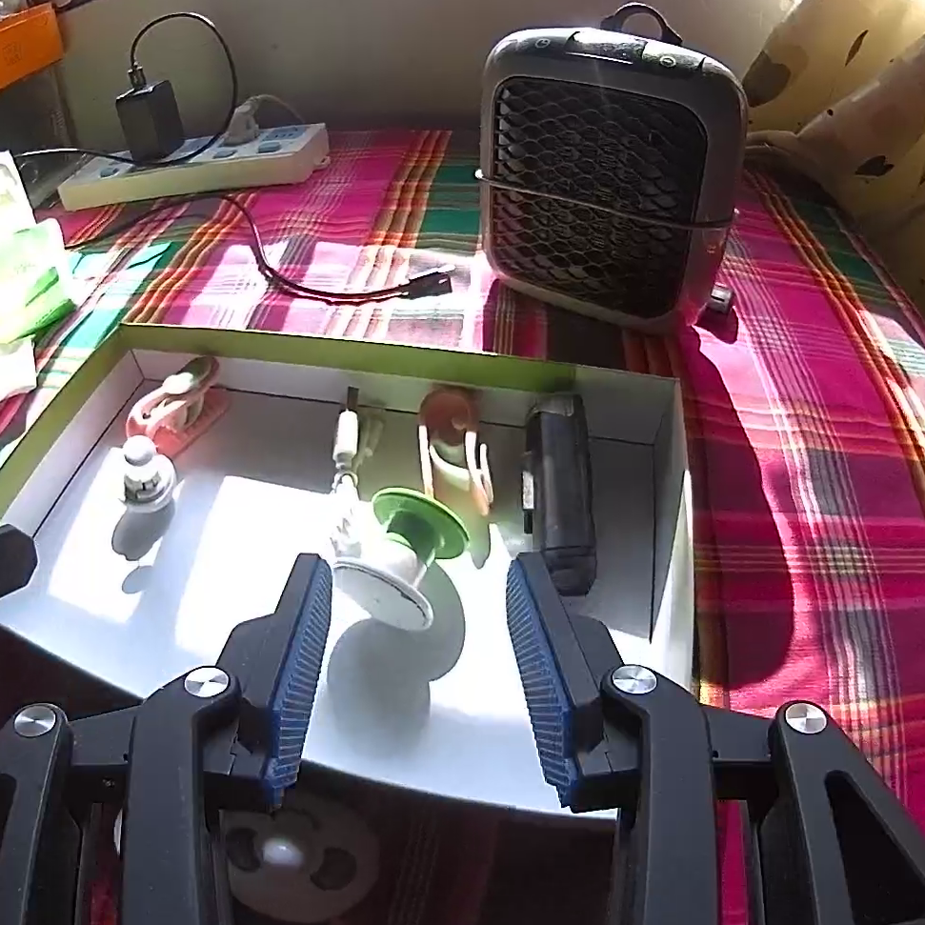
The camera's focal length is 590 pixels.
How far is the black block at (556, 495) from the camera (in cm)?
18.5
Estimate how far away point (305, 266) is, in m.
0.332
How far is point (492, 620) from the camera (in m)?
0.176
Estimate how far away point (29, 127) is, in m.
0.521
